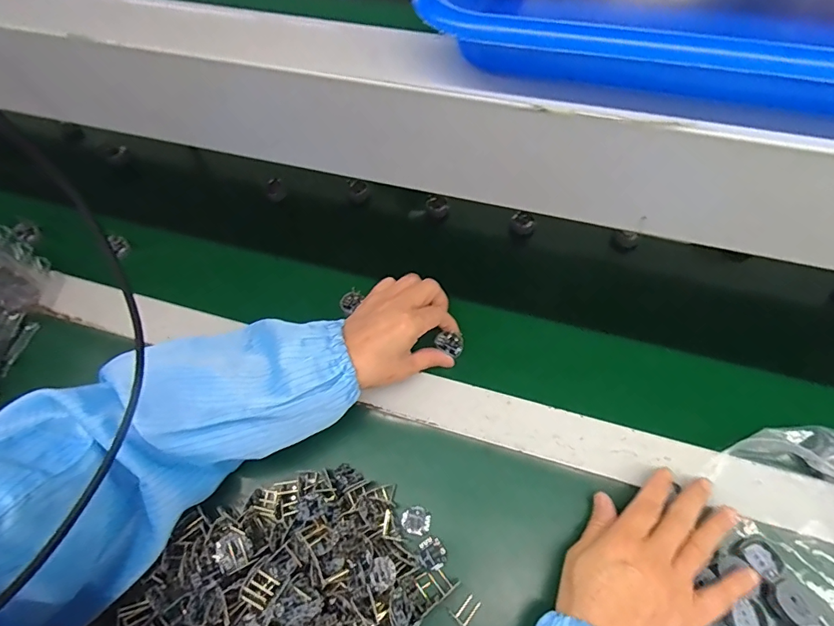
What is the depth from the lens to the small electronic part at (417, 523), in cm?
38.8
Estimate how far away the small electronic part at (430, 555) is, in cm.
37.4
